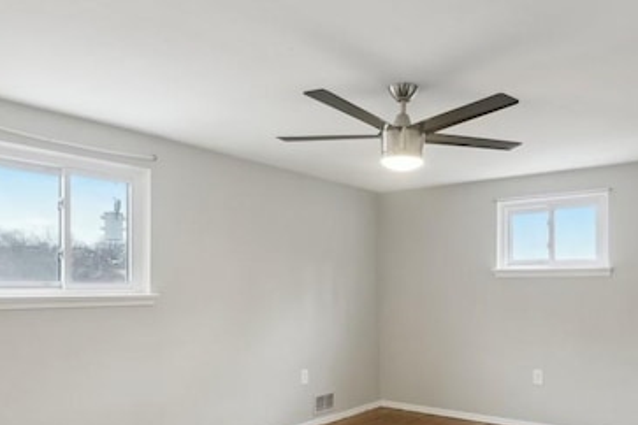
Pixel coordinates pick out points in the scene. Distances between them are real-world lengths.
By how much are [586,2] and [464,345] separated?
12.1 feet

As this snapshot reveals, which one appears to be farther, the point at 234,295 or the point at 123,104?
the point at 234,295

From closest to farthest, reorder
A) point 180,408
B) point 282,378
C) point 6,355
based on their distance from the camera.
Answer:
point 6,355 → point 180,408 → point 282,378

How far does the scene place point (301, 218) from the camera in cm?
495

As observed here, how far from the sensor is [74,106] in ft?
11.1

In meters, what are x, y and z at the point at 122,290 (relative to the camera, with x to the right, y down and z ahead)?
(-1.26, 0.53, 3.75)

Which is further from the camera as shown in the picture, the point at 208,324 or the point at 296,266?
the point at 296,266

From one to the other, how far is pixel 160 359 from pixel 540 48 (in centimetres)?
302

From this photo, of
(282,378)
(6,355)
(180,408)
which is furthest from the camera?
(282,378)

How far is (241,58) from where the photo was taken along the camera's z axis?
2.58 metres

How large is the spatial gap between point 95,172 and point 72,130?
0.29 meters

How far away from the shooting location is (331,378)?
5054mm

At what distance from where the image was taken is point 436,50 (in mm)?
2365

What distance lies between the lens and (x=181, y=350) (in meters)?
3.94

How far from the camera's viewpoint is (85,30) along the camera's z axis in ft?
7.87

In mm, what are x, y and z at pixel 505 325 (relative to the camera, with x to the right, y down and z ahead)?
(1689, 1023, 4726)

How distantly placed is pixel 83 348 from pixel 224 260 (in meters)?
1.17

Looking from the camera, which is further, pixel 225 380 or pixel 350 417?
pixel 350 417

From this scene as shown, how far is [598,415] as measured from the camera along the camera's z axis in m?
4.10

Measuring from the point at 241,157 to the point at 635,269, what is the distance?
3233 millimetres

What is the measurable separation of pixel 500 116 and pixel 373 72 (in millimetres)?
961

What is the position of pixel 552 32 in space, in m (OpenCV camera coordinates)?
(0.93, -0.71, 2.16)

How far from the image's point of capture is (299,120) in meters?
3.41
